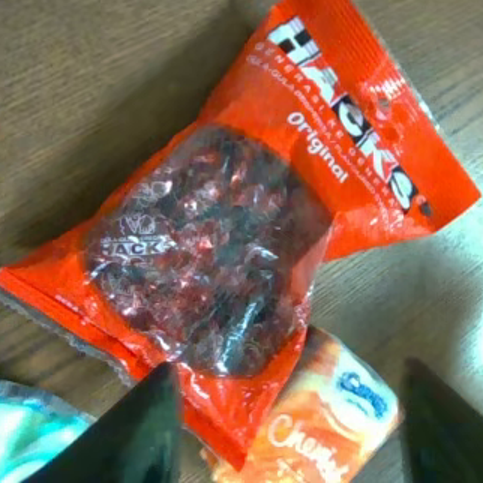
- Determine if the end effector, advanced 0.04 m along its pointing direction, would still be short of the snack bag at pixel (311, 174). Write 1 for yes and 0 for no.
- 1
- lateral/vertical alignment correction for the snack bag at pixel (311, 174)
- right by 0.007 m, then up by 0.004 m
